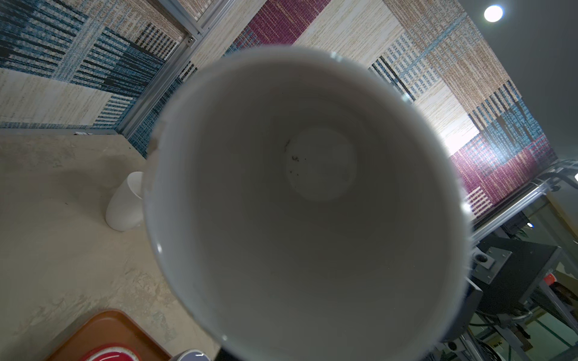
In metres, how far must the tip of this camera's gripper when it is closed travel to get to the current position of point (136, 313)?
0.388

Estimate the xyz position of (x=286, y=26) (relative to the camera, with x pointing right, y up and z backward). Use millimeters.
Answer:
(26, 401, -588)

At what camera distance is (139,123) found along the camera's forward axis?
0.672 metres

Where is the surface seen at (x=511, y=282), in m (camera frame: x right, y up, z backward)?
(0.660, -0.284, -0.570)

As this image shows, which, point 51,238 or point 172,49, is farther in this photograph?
point 172,49

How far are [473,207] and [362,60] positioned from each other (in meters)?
0.579

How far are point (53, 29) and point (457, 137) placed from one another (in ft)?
3.237

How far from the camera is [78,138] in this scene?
1.618 feet

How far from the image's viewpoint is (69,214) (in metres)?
0.369

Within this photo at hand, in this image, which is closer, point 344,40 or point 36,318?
point 36,318

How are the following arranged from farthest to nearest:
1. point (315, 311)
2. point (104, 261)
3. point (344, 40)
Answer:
point (344, 40), point (104, 261), point (315, 311)

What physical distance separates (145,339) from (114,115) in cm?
57.4

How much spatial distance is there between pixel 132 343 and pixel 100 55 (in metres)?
0.540

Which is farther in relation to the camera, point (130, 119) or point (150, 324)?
point (130, 119)

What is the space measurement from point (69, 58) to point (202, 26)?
322 millimetres

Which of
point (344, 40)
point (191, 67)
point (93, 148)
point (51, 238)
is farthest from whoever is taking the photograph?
point (191, 67)

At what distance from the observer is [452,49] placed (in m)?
0.566

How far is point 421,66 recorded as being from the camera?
579mm

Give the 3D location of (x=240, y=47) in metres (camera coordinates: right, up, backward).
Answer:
(-0.111, 0.357, -0.608)

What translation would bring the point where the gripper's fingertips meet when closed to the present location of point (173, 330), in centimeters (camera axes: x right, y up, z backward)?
(-19.0, -21.9, -27.8)

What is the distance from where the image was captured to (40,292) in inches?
10.87

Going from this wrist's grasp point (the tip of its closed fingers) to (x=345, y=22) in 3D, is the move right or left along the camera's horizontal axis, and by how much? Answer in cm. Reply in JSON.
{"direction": "right", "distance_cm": 19.6}

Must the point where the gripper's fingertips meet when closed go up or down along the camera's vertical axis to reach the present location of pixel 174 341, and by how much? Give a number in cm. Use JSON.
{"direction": "down", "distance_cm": 23.0}

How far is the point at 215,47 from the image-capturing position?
61.5 centimetres

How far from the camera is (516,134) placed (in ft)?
1.998

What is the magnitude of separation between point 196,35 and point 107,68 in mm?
242

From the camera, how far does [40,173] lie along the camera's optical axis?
376 millimetres
